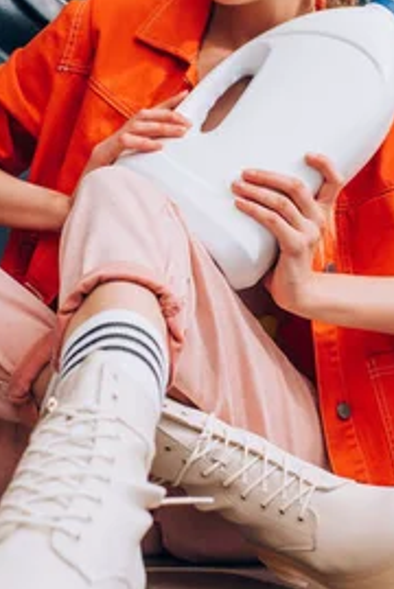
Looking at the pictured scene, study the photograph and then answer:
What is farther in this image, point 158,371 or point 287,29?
point 287,29

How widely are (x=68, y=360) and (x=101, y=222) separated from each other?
15 centimetres

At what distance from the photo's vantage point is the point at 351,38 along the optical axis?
1302 mm

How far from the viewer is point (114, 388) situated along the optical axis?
36.6 inches

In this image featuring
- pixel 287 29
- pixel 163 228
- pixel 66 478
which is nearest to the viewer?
pixel 66 478

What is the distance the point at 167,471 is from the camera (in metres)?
1.17

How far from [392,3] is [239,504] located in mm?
574

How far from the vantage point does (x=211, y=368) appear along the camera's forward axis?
1.25 metres

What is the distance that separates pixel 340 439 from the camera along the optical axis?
4.54 ft

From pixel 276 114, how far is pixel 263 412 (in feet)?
1.00

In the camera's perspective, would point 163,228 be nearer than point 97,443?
No

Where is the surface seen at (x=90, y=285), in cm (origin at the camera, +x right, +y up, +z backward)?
(-9, 1, -103)

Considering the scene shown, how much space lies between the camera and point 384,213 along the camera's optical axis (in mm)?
1426

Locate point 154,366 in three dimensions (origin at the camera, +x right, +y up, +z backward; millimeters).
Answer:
(-33, -56, -991)

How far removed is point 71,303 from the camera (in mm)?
1042

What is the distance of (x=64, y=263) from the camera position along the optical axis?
1.08 metres

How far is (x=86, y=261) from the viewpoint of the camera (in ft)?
3.46

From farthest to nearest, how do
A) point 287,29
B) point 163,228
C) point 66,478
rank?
point 287,29 → point 163,228 → point 66,478

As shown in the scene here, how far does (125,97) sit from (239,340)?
0.37m

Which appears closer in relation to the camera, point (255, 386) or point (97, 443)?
point (97, 443)

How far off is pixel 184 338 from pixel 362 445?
12.5 inches

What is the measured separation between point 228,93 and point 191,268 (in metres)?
0.30

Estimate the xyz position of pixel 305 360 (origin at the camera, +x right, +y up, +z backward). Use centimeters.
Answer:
(13, -8, -147)
